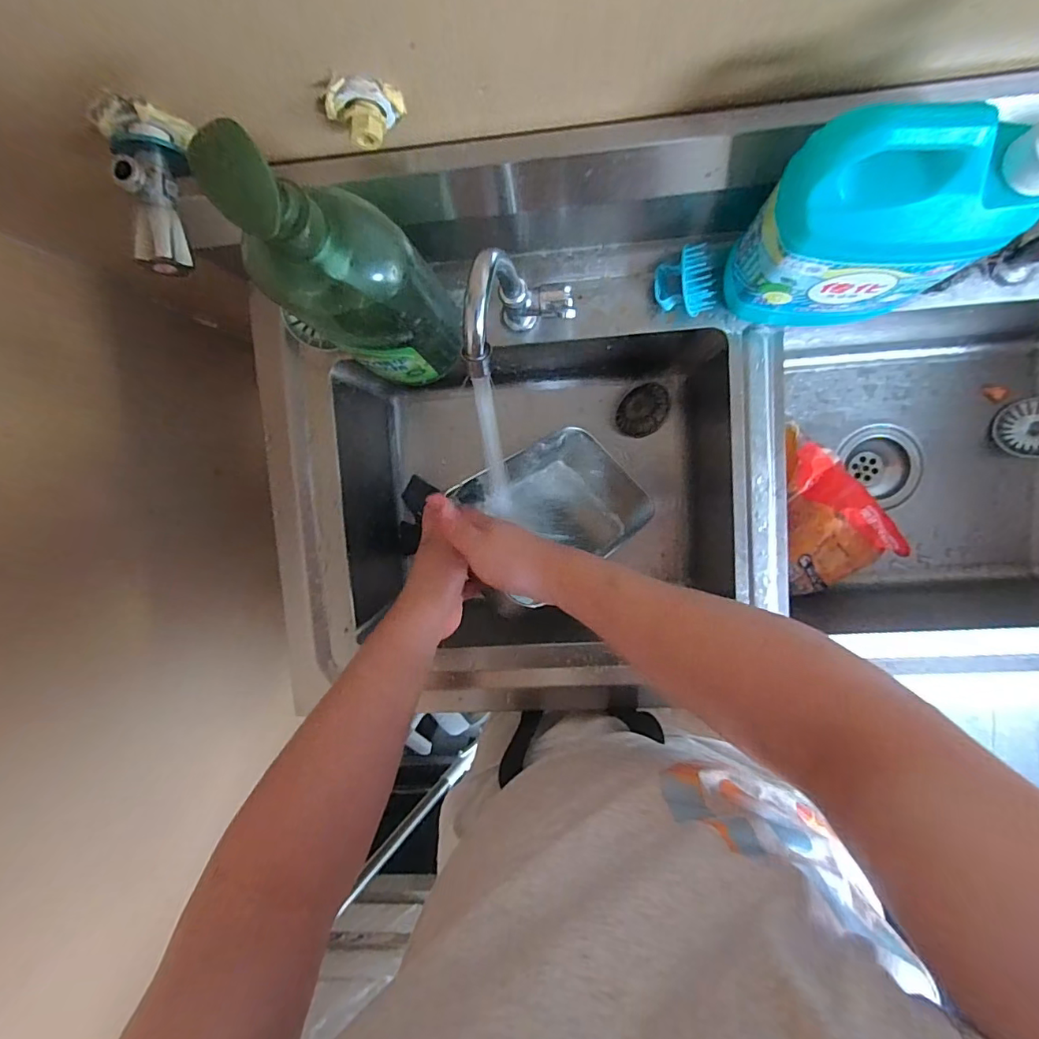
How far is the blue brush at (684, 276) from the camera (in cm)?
47.1
